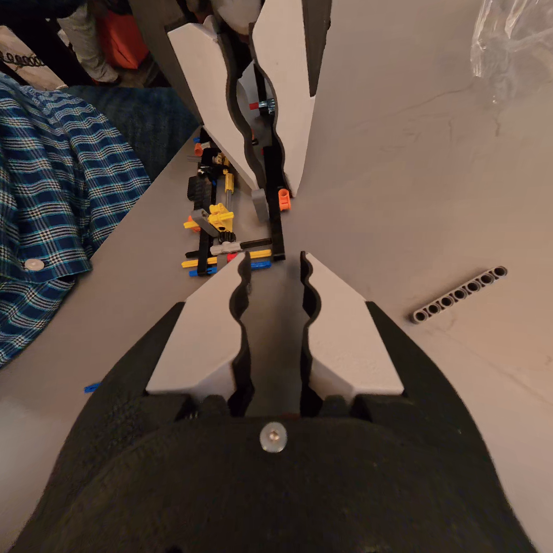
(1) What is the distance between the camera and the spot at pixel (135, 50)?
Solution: about 152.1 cm
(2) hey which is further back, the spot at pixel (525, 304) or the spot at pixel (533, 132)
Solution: the spot at pixel (533, 132)
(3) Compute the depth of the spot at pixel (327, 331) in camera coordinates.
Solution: about 8.0 cm
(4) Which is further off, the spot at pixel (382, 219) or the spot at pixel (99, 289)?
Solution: the spot at pixel (99, 289)
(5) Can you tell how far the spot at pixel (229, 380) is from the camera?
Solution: about 6.9 cm
